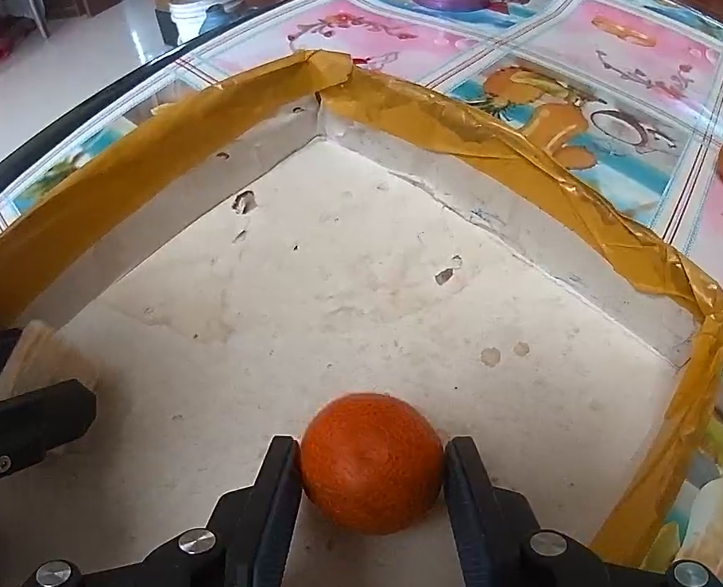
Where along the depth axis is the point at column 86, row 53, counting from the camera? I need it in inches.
Roughly 89.8 inches.

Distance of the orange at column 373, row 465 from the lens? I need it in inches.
Its depth is about 3.8 inches.

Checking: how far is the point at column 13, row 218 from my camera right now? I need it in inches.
About 8.3 inches.

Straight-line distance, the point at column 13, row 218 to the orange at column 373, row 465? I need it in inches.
9.2 inches or so.

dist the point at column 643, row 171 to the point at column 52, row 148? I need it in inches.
approx 12.8 inches

